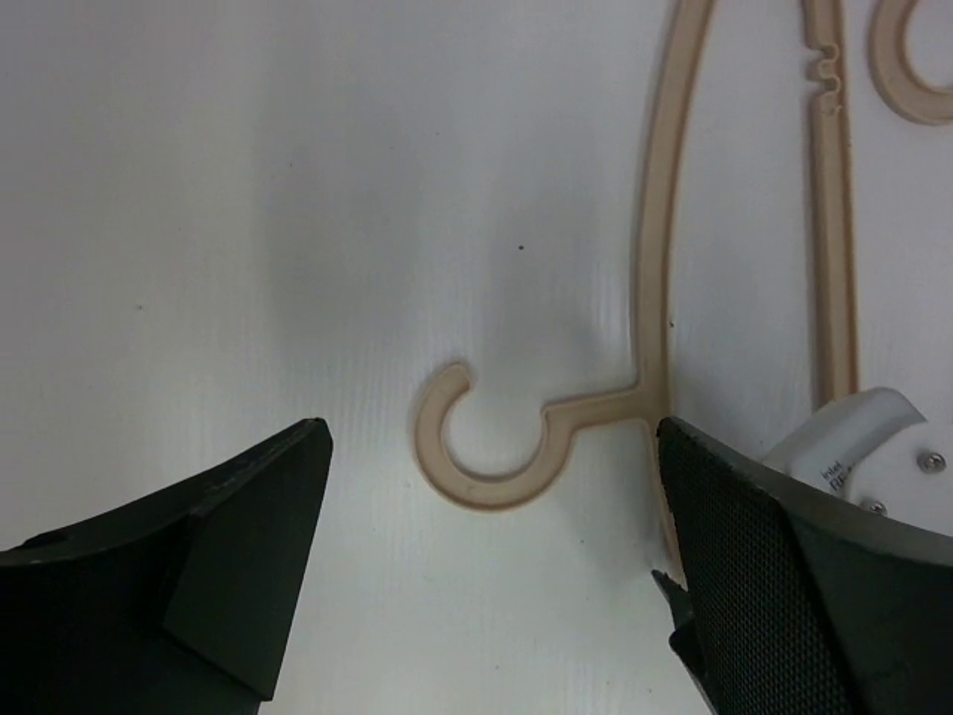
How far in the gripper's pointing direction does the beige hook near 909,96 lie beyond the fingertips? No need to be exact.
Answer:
Approx. 20 cm.
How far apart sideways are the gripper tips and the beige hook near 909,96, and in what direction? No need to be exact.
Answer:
20 cm right.
